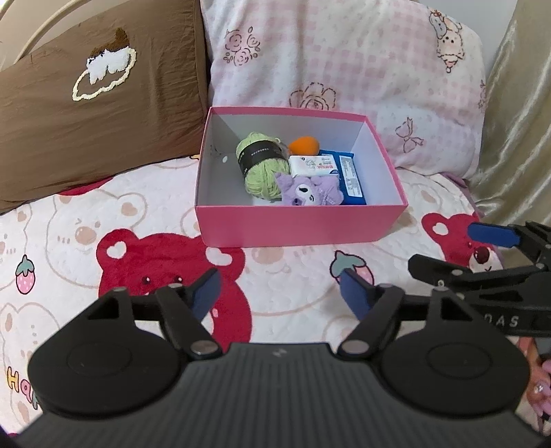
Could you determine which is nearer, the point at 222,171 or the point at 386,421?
the point at 386,421

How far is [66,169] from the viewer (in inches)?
14.48

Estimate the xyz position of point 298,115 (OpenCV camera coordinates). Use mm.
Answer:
(36, -170, 427)

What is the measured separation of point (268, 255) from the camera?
0.384m

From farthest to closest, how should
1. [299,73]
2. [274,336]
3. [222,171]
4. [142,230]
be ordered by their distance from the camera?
[222,171]
[299,73]
[142,230]
[274,336]

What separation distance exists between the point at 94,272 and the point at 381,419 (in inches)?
16.76

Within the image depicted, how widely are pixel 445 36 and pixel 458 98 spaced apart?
145mm

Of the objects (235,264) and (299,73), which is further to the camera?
(299,73)

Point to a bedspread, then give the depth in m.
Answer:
[103, 224], 0.371 m

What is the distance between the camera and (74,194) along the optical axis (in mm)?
388

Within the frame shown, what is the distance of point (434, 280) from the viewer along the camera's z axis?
5.60 inches

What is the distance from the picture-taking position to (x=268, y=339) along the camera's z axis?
311 mm

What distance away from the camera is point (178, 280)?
33.9 cm

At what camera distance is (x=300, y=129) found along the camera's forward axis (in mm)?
451

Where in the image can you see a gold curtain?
[517, 120]

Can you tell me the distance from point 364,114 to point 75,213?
586 mm

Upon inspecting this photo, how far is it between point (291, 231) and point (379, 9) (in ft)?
1.432

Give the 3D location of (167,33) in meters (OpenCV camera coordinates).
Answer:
(-0.193, -0.314, 0.337)

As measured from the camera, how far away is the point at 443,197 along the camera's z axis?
48.5cm
